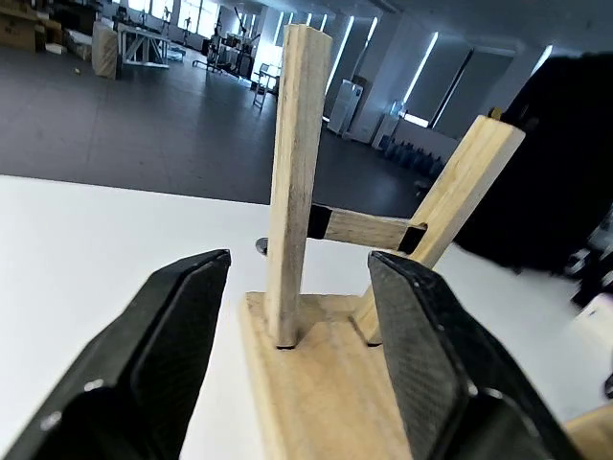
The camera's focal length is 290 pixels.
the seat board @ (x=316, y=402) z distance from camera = 7.7 inches
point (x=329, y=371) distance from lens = 8.7 inches
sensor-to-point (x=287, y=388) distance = 7.8 inches
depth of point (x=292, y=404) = 7.4 inches
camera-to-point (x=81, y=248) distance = 10.9 inches
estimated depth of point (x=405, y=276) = 2.9 inches
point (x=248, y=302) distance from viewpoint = 10.4 inches
